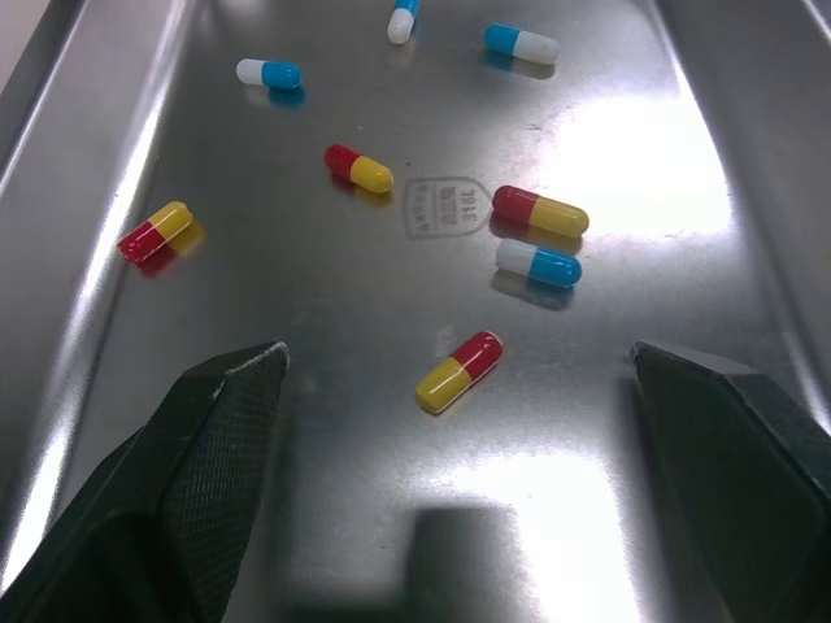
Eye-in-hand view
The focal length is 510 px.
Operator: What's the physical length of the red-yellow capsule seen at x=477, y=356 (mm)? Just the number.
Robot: 21
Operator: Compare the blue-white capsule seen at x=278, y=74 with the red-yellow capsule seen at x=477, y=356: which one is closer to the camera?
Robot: red-yellow capsule
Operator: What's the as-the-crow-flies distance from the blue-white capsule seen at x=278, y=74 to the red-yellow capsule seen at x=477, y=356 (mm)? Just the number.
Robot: 104
